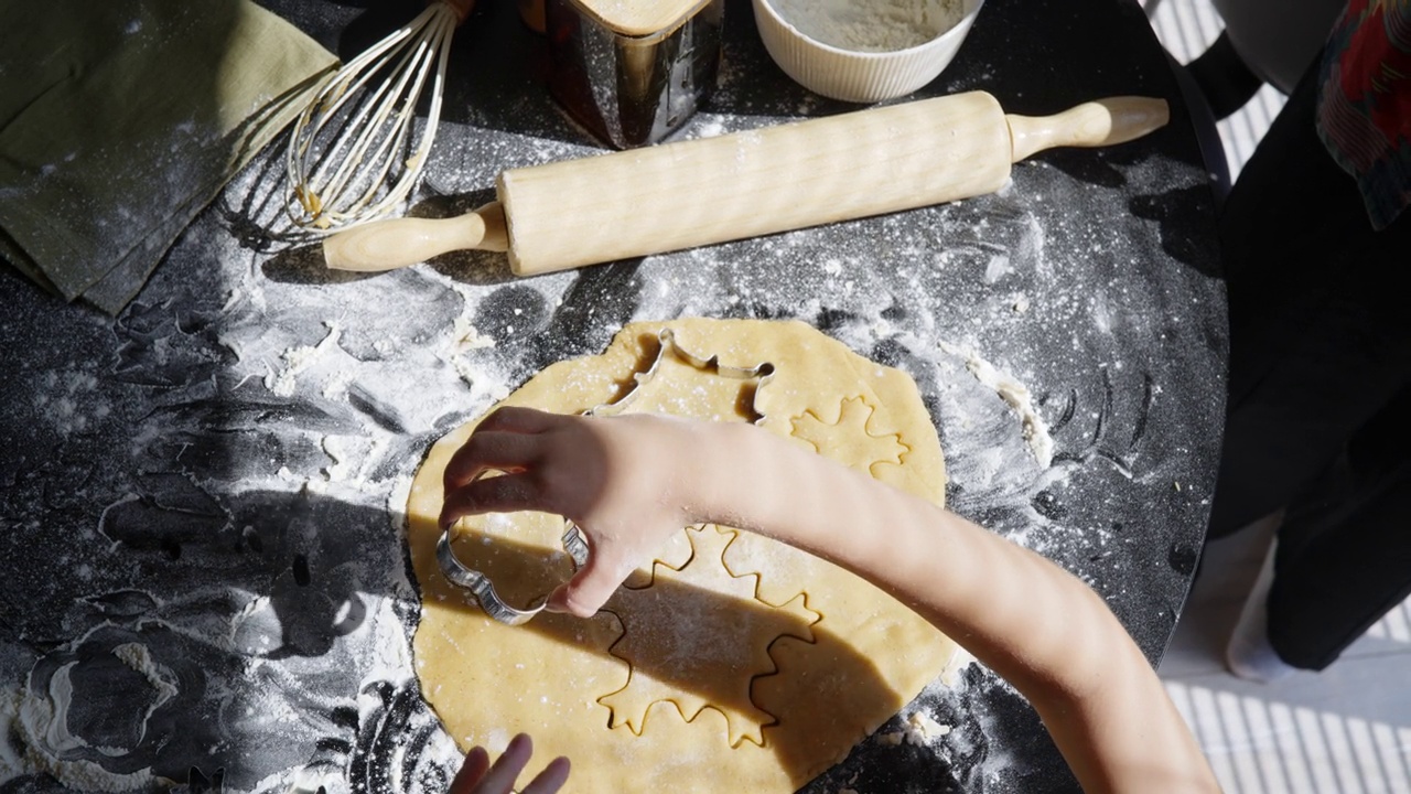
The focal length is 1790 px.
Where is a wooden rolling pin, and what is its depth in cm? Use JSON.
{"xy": [746, 182], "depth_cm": 89.2}
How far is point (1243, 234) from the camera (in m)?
0.989
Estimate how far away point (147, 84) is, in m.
0.926
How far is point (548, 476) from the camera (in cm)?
72.9
